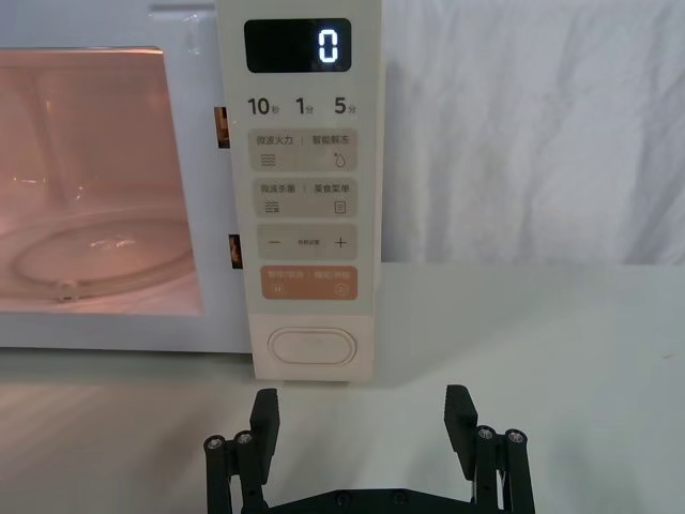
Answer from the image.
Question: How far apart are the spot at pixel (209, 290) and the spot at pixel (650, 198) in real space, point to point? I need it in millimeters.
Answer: 563 mm

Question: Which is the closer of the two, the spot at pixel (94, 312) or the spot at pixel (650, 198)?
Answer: the spot at pixel (94, 312)

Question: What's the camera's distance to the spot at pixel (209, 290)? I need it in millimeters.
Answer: 264 mm

